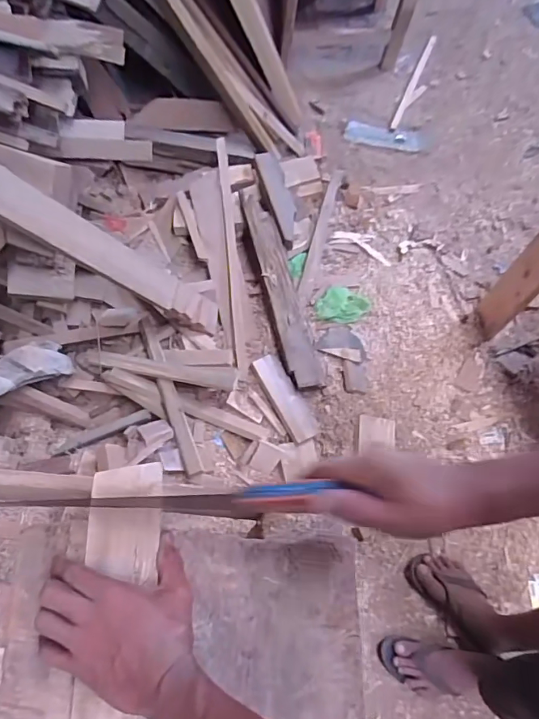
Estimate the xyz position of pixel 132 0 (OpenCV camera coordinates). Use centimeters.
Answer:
(-39.8, -96.3, 137.0)

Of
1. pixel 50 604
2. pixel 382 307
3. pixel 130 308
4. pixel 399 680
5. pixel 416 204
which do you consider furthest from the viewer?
pixel 416 204

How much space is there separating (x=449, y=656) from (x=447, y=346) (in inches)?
33.57

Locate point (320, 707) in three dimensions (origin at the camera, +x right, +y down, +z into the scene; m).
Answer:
(0.048, 0.339, 0.402)

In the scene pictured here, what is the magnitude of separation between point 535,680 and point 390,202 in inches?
60.26

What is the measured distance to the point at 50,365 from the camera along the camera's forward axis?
1.052m

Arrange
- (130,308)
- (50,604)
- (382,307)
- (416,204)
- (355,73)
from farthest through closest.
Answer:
(355,73) > (416,204) > (382,307) > (130,308) > (50,604)

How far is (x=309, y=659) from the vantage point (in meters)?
0.418

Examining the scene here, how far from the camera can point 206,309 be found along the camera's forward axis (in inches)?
50.52

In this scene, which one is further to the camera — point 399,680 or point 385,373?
point 385,373

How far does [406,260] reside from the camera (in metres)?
1.648

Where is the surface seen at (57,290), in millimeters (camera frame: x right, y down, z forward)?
(-533, -162, 1087)

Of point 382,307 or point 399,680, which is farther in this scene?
point 382,307

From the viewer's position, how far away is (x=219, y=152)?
1568 millimetres

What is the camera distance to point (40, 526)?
44.1 cm

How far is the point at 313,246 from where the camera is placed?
1527 mm

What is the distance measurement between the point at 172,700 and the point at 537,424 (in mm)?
1367

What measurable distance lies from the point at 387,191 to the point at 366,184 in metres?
0.080

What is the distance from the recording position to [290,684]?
0.403 metres

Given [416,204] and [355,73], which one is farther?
[355,73]

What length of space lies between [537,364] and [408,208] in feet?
2.271

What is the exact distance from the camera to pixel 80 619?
0.349 meters

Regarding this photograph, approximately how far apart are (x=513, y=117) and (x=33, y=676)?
236.4 cm
